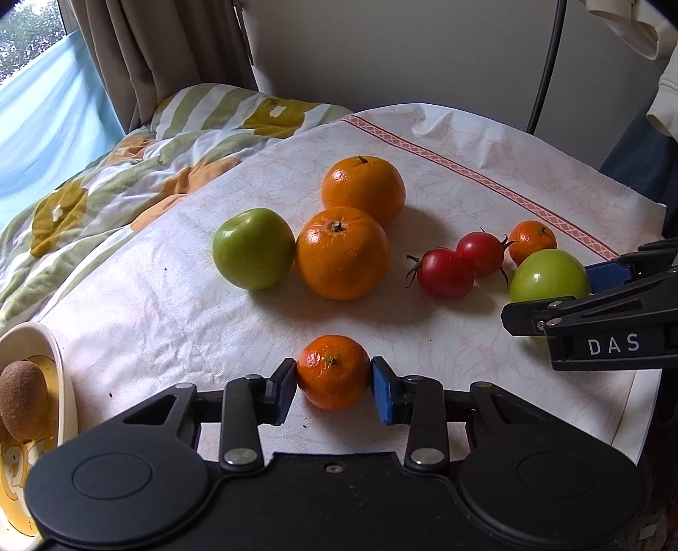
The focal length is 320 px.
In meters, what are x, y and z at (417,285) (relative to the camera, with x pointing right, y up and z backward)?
(0.054, 0.005, -0.202)

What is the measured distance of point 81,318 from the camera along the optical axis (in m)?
0.211

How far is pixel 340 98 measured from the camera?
3.101ft

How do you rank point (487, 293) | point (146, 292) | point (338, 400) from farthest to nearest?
point (146, 292) → point (487, 293) → point (338, 400)

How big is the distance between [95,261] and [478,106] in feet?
3.098

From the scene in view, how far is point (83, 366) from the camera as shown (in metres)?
0.182

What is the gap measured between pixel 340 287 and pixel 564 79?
29.30 inches

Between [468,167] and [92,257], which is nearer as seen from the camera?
[468,167]

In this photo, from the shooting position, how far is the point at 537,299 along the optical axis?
0.482 feet

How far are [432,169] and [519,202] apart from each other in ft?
0.296

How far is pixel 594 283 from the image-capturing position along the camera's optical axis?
0.491 ft

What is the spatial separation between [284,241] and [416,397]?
130mm

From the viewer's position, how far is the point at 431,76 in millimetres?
665

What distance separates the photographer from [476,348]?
0.172m

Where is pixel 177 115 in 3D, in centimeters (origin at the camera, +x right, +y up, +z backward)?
(-52.4, 59.5, -83.7)

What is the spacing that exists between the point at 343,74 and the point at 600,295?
1.056 m

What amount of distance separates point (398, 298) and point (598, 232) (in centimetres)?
20.6

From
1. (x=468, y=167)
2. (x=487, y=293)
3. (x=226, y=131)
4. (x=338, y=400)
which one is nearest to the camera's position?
(x=338, y=400)

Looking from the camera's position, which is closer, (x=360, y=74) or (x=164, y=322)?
(x=164, y=322)

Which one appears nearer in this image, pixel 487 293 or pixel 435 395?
pixel 435 395

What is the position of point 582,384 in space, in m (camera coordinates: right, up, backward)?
(0.154, -0.056, -0.146)

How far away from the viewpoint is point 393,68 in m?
0.723

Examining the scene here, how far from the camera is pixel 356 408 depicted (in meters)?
0.159
